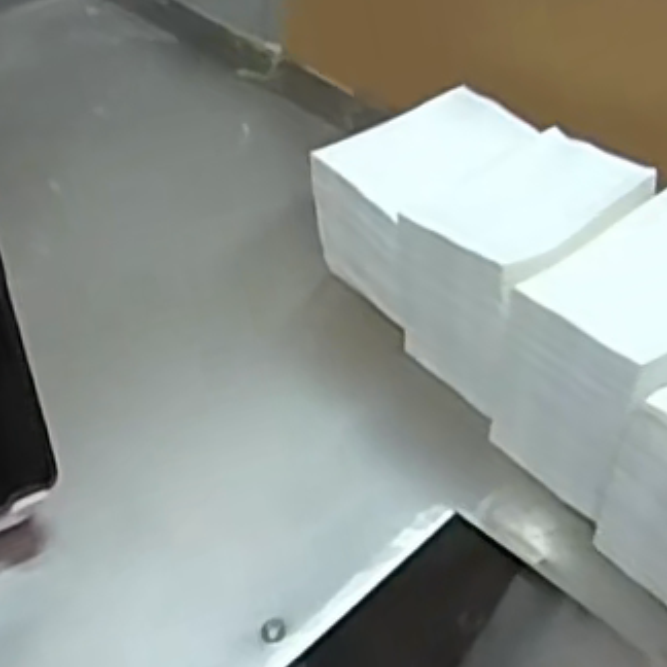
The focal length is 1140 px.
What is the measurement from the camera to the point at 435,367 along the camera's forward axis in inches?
21.42

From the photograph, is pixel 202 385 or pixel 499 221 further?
pixel 202 385

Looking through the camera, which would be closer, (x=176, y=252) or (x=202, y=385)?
(x=202, y=385)

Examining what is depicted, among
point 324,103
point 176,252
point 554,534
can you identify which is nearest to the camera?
point 554,534

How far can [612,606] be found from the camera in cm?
46.5

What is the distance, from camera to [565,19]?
0.54 meters

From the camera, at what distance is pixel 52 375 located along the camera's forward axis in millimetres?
549

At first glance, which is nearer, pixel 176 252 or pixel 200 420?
pixel 200 420

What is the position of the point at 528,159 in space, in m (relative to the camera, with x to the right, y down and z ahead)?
(0.092, -0.082, 0.532)

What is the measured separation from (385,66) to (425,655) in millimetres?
319

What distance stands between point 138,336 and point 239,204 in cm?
11.2

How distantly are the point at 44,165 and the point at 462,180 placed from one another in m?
0.27

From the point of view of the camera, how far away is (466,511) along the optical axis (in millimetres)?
494

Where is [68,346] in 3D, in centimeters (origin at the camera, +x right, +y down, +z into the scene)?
(-12.6, 0.5, 56.6)

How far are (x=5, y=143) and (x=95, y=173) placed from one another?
62mm

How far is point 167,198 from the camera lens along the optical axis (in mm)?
653

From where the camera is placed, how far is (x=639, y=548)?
463mm

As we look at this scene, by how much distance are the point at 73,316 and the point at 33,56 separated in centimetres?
26.1

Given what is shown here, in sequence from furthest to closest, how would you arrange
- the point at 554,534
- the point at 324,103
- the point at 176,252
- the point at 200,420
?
the point at 324,103 > the point at 176,252 > the point at 200,420 > the point at 554,534

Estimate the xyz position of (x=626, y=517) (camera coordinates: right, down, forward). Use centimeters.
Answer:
(11.7, 7.3, 46.2)

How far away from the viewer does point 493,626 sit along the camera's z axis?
1.964 ft

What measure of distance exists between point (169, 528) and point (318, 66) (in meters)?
0.31

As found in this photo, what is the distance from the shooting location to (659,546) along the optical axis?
0.45 meters
